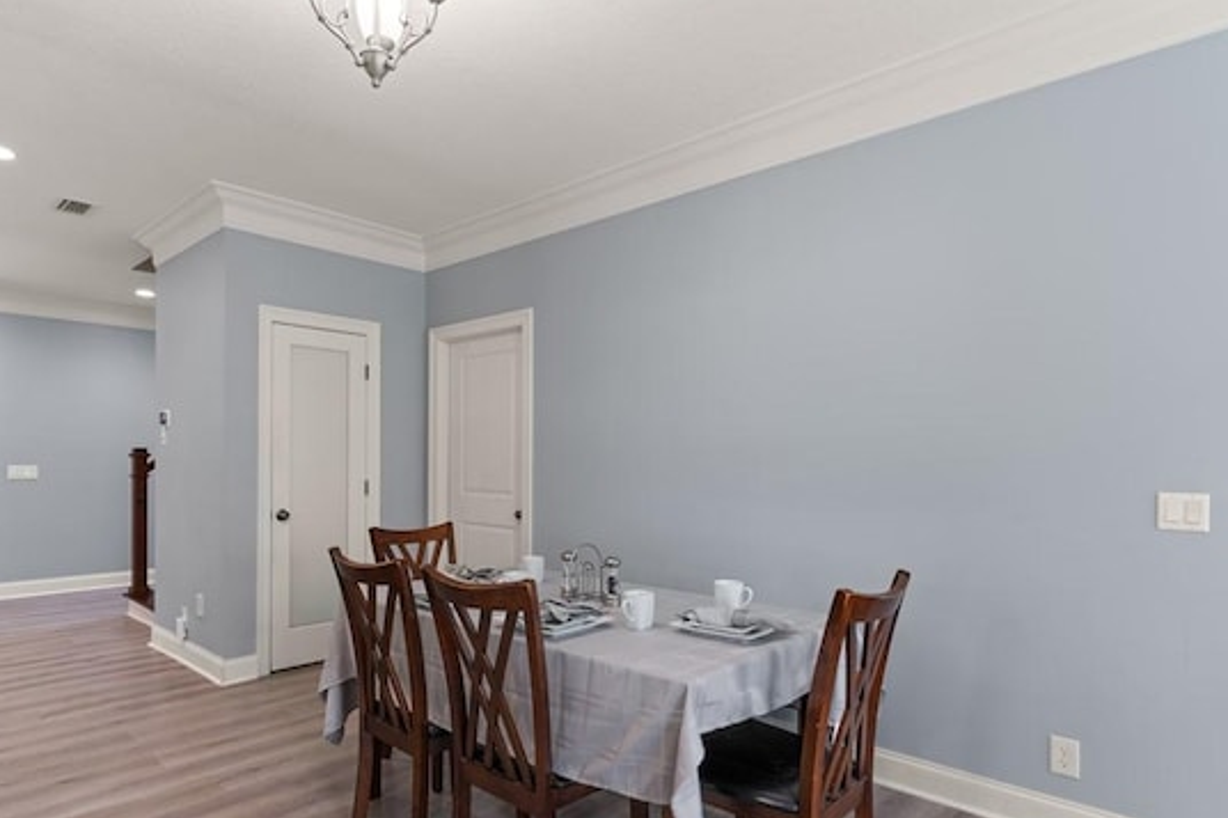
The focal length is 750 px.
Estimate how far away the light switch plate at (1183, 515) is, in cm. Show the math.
Endpoints: (1155, 512), (1211, 512)
True size ~ 16.6 cm
Apparent size = 1211 - 1155 = 56 px
Depth = focal length * true size / apparent size = 750 * 16.6 / 56 = 222.3 cm
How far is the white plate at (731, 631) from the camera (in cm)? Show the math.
Endpoints: (671, 627), (775, 634)
True size ~ 28.9 cm
Apparent size = sqrt((775 - 671)**2 + (634 - 627)**2) = 104 px
Depth = focal length * true size / apparent size = 750 * 28.9 / 104 = 208.4 cm
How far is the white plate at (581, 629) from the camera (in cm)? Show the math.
Endpoints: (542, 634), (613, 619)
True size ~ 20.0 cm
Apparent size = sqrt((613 - 542)**2 + (634 - 619)**2) = 73 px
Depth = focal length * true size / apparent size = 750 * 20.0 / 73 = 205.5 cm
